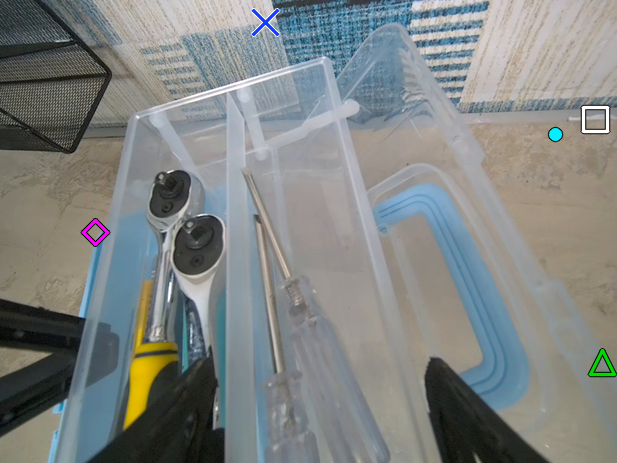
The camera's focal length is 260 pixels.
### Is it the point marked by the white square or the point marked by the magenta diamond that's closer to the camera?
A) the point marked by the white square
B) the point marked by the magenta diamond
A

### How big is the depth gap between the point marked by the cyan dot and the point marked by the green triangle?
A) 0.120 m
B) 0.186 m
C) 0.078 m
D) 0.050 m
C

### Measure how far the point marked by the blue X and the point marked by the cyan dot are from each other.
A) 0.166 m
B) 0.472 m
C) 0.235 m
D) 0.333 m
D

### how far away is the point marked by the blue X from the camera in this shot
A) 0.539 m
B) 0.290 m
B

